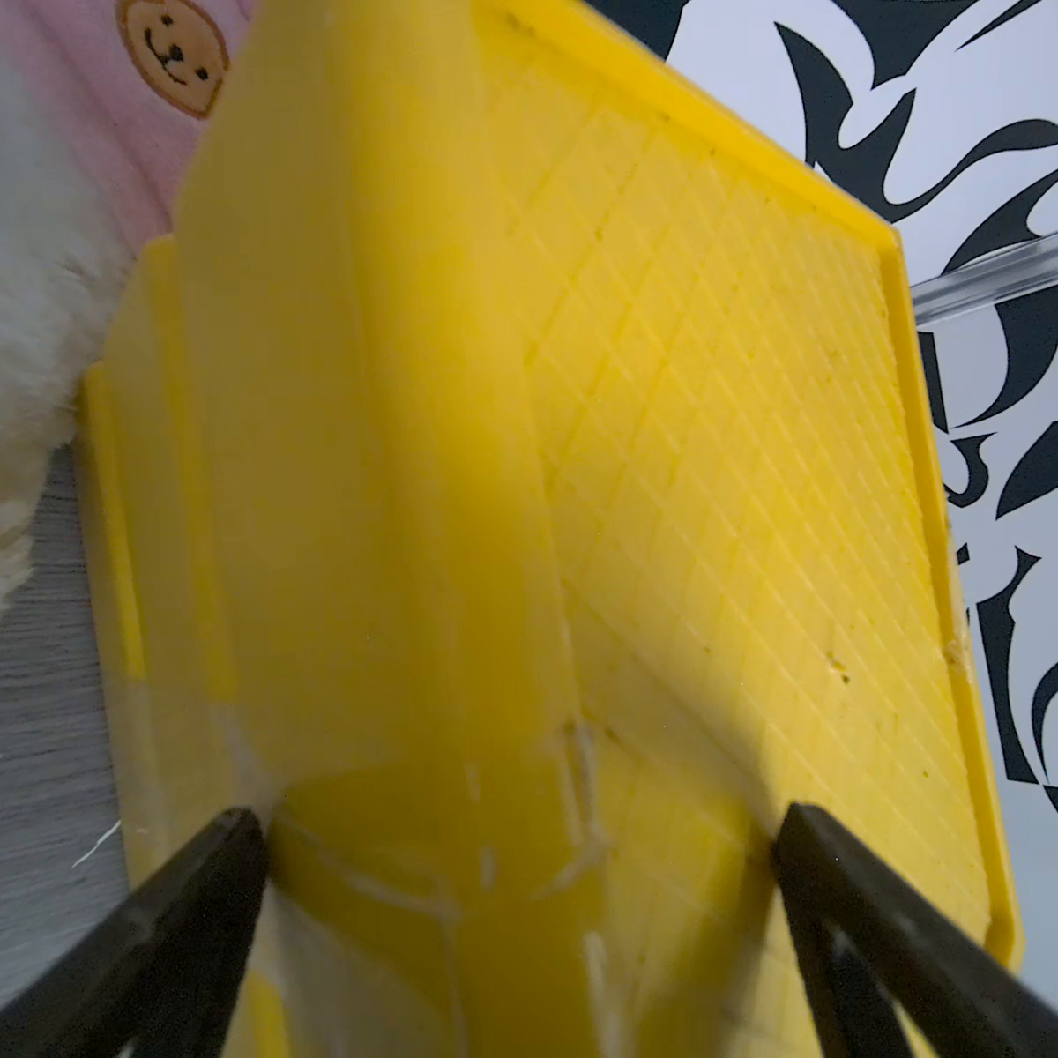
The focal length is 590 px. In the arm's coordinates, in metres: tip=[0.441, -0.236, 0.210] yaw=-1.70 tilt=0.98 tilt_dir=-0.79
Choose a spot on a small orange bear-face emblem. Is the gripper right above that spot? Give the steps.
Small orange bear-face emblem: pixel (173, 38)
Spot straight below the gripper: (510, 843)
Gap right in the image ≈ -0.052 m
Gap up in the image ≈ 0.197 m
Image right, in the arm's axes = (cos(yaw), sin(yaw)) = (cos(-1.70), sin(-1.70)) = (-0.129, -0.992)
Image up, in the arm's axes = (-sin(yaw), cos(yaw)) = (0.992, -0.129)
Move = gap right × image right + gap up × image up = -0.052 × (-0.129, -0.992) + 0.197 × (0.992, -0.129) = (0.202, 0.026) m
New position = tip + move = (0.441, -0.236) + (0.202, 0.026) = (0.643, -0.210) m
Length of the move = √(0.202² + 0.026²) = 0.204 m
Lined up (within 0.02 m)? 0.204 ≥ 0.02, so no
